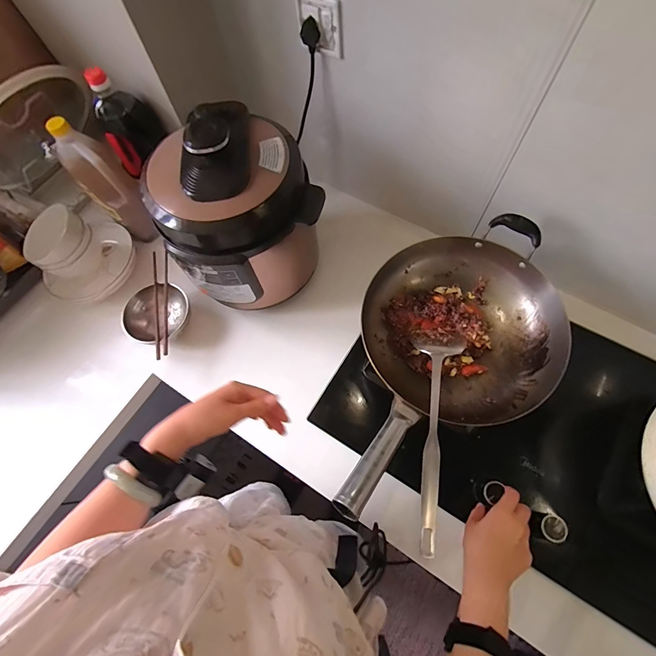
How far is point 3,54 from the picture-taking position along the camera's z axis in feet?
2.474

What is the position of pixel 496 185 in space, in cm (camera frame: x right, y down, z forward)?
(29.9, -25.2, 62.8)

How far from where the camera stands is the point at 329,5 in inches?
20.98

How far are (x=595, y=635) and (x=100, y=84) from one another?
1190 mm

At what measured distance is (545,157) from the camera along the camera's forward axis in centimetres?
56.9

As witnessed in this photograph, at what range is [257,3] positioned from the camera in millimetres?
615

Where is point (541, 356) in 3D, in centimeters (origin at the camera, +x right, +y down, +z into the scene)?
(35.2, 4.7, 58.3)

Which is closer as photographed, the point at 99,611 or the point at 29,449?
the point at 99,611

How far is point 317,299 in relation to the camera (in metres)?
0.846

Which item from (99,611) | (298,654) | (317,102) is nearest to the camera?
(99,611)

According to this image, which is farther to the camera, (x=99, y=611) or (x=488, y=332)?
(x=488, y=332)

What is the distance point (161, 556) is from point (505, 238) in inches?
24.77

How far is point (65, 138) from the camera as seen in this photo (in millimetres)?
664

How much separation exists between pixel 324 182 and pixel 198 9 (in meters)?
0.398

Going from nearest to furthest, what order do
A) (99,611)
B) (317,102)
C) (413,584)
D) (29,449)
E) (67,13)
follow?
(99,611) → (317,102) → (67,13) → (29,449) → (413,584)

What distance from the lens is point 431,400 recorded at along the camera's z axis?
518mm

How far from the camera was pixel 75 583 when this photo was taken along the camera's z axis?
215 millimetres

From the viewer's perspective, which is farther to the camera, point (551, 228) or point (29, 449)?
point (29, 449)

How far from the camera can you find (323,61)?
2.018ft

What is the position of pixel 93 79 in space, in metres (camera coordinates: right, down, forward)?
(-0.415, -0.438, 0.624)

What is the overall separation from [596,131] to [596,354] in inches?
16.76

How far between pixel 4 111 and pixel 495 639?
114.9 centimetres

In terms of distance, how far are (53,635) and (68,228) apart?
0.723 m
